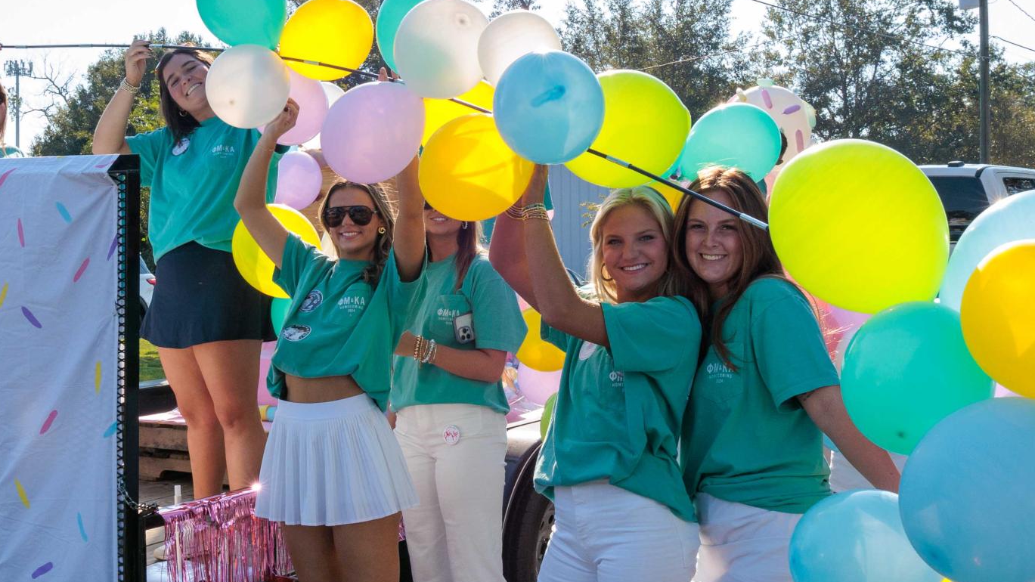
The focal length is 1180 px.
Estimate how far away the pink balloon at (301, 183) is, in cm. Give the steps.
Opposite edges: (298, 149), (298, 210)
True size ≈ 22.3 cm
Apparent size = 210 − 149 = 61 px
Depth = focal length × true size / apparent size = 1180 × 22.3 / 61 = 431.4 cm
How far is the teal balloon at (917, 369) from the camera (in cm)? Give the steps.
Opposite edges: (848, 412), (962, 334)
True size ≈ 24.1 cm
Apparent size = √((962 − 848)² + (412 − 334)²) = 138 px
Depth = focal length × true size / apparent size = 1180 × 24.1 / 138 = 206.1 cm
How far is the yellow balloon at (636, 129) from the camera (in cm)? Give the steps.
Opposite edges: (652, 75), (611, 188)
True size ≈ 28.3 cm
Apparent size = √((652 − 611)² + (188 − 75)²) = 120 px
Depth = focal length × true size / apparent size = 1180 × 28.3 / 120 = 278.3 cm
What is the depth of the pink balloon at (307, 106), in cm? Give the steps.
Opposite edges: (308, 77), (299, 145)
True size ≈ 22.2 cm
Apparent size = √((308 − 299)² + (145 − 77)²) = 69 px
Depth = focal length × true size / apparent size = 1180 × 22.2 / 69 = 379.7 cm
